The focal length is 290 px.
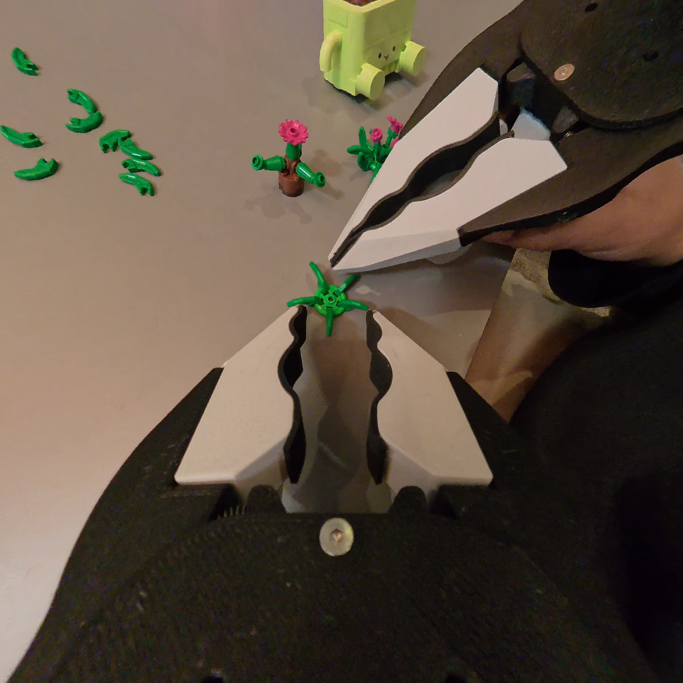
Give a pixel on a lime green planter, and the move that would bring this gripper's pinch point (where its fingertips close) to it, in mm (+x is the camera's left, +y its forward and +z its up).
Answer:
(366,48), offset (-16, 33, 175)

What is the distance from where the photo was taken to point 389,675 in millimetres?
37

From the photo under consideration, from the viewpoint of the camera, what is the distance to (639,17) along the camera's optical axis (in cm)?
9.4

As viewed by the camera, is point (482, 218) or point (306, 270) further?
point (306, 270)

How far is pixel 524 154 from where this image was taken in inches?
4.31

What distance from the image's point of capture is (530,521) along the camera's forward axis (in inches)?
2.21

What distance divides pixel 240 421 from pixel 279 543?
0.112ft

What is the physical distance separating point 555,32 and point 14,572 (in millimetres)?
285

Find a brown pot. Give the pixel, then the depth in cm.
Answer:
(292, 162), 16.1 cm

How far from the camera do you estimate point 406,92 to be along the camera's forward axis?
22.7cm

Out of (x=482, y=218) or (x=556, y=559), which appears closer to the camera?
(x=556, y=559)

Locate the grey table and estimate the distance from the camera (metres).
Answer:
(148, 295), 0.146 metres

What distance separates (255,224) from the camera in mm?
169

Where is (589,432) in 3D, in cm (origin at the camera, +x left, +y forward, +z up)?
(-13.2, 15.2, -4.8)

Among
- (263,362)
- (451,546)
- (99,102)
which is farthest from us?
(99,102)

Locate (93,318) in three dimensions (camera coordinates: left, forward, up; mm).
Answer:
(119, 138, 11)

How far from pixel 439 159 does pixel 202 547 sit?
15.7cm

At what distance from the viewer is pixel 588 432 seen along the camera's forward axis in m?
0.153

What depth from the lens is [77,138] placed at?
0.161 meters

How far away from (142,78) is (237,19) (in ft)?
0.300
